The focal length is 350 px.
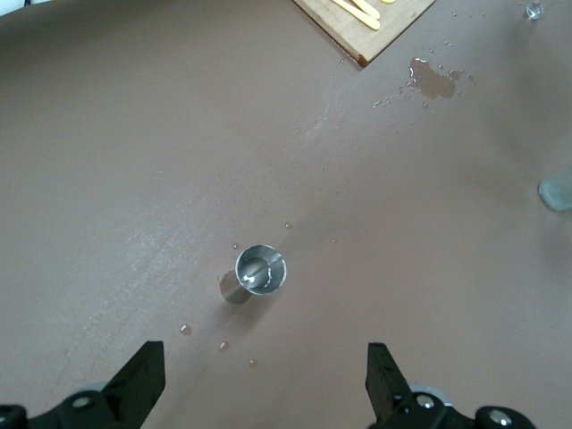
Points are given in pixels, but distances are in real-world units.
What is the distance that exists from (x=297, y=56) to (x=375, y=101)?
0.509 ft

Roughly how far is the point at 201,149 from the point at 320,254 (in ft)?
0.70

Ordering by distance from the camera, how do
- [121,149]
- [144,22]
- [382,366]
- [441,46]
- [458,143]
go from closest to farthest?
[382,366] < [121,149] < [144,22] < [458,143] < [441,46]

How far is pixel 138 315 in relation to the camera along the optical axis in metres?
0.38

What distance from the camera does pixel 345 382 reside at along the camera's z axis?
1.417 ft

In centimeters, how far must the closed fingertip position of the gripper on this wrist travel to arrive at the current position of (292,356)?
27.8

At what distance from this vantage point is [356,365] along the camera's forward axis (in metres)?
0.44

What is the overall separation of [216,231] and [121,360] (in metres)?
0.17

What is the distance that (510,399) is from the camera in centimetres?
50.6

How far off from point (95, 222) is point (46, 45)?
0.25 meters

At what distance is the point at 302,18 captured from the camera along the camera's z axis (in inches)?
23.88

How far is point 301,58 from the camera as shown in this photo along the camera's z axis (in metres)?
0.58

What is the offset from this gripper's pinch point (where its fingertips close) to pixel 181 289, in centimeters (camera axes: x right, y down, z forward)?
(-11.4, 2.0, 23.8)

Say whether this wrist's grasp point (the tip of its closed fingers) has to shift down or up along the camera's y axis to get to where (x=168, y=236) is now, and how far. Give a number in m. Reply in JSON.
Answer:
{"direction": "up", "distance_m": 0.040}

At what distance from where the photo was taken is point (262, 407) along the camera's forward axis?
0.39 meters

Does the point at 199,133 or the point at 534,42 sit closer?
the point at 199,133

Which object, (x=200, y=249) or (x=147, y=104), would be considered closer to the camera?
(x=200, y=249)

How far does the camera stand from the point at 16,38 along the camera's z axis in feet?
1.41

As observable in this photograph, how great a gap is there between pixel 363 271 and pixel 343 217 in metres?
0.08

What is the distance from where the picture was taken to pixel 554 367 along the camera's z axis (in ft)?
1.81

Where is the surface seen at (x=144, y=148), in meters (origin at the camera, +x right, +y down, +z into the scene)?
(-0.184, -0.088, 0.439)

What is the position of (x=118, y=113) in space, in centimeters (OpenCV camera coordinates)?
(-21.9, -13.4, 44.2)

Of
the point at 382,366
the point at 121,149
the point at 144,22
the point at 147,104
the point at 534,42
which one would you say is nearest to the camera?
the point at 382,366

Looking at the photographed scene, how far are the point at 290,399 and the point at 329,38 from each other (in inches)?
22.65

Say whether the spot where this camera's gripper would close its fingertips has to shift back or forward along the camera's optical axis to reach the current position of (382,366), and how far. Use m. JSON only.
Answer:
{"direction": "back", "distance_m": 0.037}

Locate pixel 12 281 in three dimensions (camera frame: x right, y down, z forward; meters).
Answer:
(-0.282, 0.064, 0.350)
